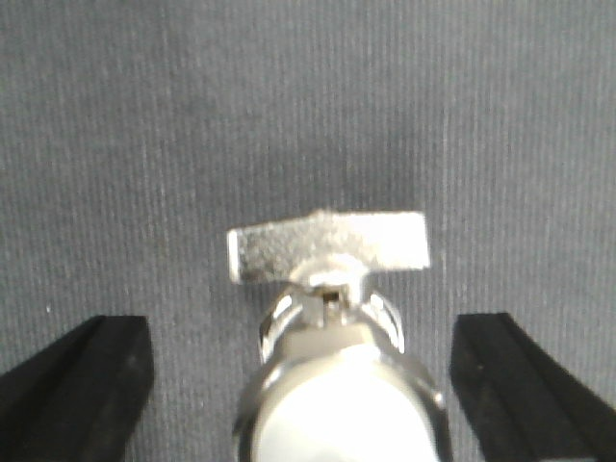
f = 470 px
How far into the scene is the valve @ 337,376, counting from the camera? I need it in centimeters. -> About 8.3 cm from the camera.
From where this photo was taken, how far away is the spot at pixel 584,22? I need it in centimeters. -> Looks like 14.3 cm.
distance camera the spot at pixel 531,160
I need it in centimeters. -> It's about 14.9 cm away.
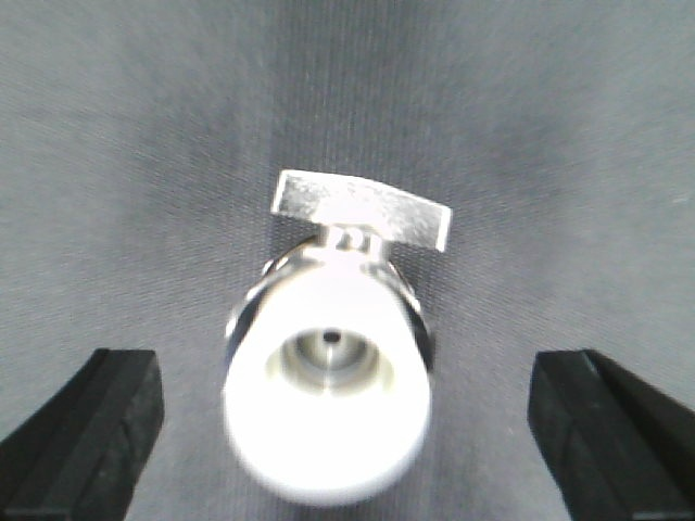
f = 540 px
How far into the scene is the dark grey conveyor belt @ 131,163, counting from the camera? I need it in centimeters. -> About 19.7 cm from the camera.
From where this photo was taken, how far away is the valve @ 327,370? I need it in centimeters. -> Looks like 17.2 cm.
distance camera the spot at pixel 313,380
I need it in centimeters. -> It's about 16.8 cm away.
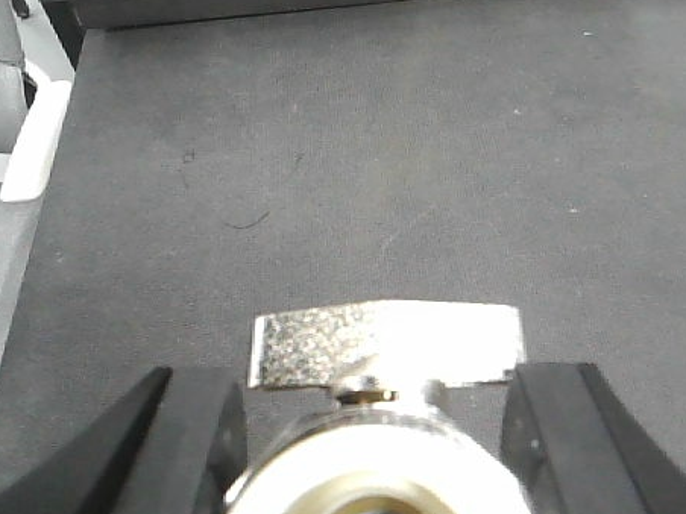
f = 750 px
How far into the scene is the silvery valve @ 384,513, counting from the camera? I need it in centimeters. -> About 9.1 cm from the camera.
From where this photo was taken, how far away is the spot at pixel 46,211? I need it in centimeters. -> Looks like 64.1 cm.
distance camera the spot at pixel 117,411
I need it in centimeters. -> It's about 10.2 cm away.
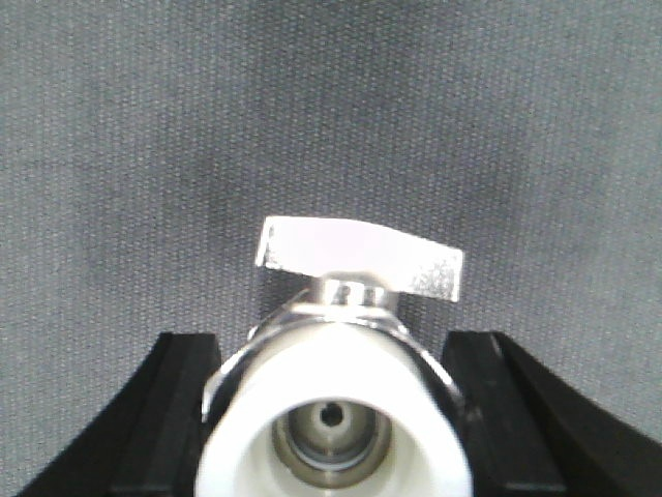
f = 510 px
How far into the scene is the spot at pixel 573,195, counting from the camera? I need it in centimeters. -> About 16.5 cm from the camera.
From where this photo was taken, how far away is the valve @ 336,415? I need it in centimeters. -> Looks like 11.4 cm.
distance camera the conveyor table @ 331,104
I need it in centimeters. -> It's about 16.1 cm away.
